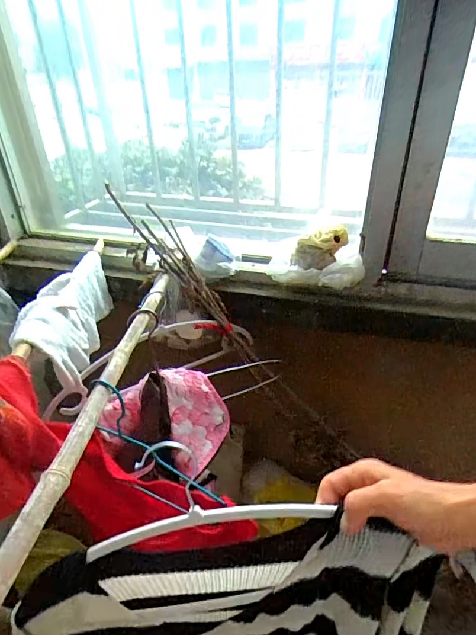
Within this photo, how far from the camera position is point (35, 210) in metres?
0.955

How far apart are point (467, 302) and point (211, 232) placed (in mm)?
586

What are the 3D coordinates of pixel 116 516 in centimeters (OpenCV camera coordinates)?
(-16.7, 27.4, 55.0)

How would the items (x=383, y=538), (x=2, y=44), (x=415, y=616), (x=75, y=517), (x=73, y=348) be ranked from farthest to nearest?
1. (x=2, y=44)
2. (x=73, y=348)
3. (x=75, y=517)
4. (x=415, y=616)
5. (x=383, y=538)

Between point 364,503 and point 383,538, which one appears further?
point 383,538

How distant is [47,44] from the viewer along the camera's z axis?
989 mm

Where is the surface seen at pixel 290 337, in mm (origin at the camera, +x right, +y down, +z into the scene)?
(105, 41, 791)

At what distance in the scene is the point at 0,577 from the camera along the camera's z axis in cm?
26.4

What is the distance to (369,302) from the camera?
725mm

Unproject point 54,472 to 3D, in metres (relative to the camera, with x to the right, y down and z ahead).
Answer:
(-0.157, 0.133, 0.341)

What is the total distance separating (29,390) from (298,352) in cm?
49.4

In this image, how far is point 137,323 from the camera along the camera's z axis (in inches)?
22.15

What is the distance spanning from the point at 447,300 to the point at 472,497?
45.1 centimetres

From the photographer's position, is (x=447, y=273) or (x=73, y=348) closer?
(x=73, y=348)

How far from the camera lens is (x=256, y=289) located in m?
0.761

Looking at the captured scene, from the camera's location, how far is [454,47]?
53.4cm

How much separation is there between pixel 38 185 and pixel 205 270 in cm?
50.8

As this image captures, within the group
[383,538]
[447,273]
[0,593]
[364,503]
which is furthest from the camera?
[447,273]

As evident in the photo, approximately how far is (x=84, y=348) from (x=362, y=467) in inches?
18.76

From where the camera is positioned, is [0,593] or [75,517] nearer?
[0,593]

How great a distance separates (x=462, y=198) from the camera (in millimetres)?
1010

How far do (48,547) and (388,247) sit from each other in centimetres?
70.0

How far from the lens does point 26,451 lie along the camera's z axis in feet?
1.522
